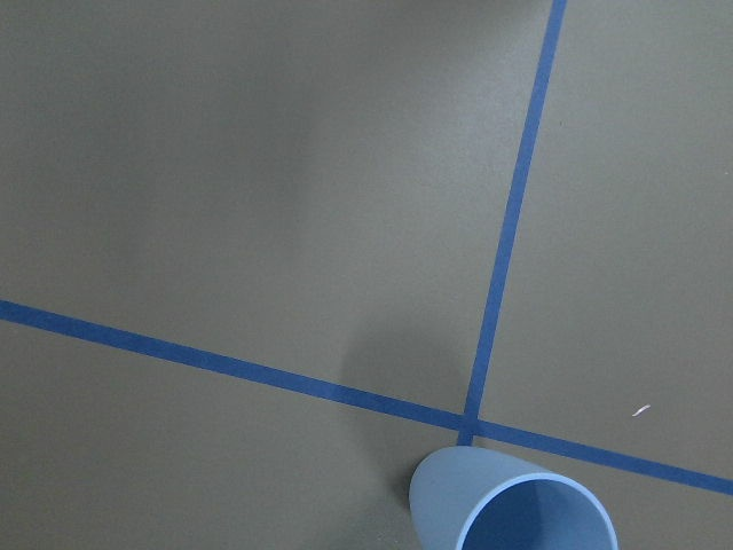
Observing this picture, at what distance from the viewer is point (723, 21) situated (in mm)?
402

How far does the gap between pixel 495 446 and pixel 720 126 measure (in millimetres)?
290

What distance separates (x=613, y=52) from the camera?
37.9 cm

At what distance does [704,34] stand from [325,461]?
41.1cm

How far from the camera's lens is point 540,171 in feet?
1.181

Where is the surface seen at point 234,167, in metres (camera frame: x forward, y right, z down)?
(0.318, -0.079, -0.066)

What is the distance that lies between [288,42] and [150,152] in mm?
108

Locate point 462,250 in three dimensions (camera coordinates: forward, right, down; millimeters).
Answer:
(344, 61, -18)

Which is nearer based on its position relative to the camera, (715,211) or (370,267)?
(370,267)

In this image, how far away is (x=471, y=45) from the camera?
1.170 feet

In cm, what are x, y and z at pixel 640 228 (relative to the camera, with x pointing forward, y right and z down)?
(37.3, 19.2, -3.5)

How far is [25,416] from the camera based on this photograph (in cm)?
28.6

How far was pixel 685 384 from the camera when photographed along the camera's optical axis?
0.371 metres

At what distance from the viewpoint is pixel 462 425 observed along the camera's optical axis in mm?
336

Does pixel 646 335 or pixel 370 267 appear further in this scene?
pixel 646 335

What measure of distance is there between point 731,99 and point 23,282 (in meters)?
0.493

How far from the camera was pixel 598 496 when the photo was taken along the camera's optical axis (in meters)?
0.352

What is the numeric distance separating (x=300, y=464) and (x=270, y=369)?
5.9 cm

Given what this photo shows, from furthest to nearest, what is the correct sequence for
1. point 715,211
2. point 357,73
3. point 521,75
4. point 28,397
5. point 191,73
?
1. point 715,211
2. point 521,75
3. point 357,73
4. point 191,73
5. point 28,397

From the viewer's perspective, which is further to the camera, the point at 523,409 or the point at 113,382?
the point at 523,409

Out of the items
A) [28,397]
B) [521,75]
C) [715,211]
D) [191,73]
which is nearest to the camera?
[28,397]

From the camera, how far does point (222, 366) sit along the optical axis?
0.308 metres

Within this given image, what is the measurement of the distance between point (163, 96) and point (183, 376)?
0.164 meters
